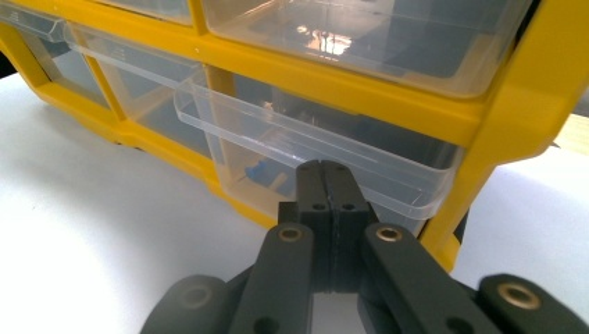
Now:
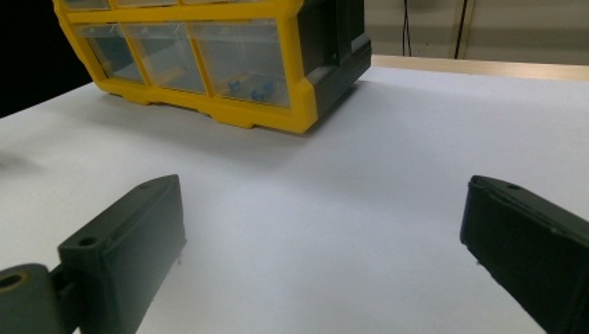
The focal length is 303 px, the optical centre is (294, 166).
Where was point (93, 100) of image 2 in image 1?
[27, 116]
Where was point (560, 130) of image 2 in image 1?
out of view
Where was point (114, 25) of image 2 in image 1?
[57, 22]
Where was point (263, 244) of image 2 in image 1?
out of view
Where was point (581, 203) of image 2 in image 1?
out of view
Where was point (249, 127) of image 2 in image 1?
hidden
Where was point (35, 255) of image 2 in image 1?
out of view
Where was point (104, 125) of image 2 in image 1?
[45, 185]
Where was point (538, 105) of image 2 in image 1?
out of view
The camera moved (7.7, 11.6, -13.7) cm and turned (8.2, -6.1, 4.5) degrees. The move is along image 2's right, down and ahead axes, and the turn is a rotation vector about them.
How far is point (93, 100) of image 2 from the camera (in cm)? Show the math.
Same point in image 1: (27, 116)
Lens distortion: small
Without the rotation = (27, 116) rotated by (-8.2, 6.1, -4.5) degrees = (80, 180)
Parallax in y = 180 - 100 = 80 px
Pixels from centre = 180 - 166 = 14 px
Depth = (focal length × move down - pixels from centre × move ahead) / parallax = (303 × 11.6 - 14 × (-13.7)) / 80 = (3514.8 - (-191.8)) / 80 = 3706.6 / 80 = 46.3 cm
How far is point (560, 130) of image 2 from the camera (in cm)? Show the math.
Same point in image 1: out of view, so can't triangulate
Depth by eye ≈ 24.5 cm
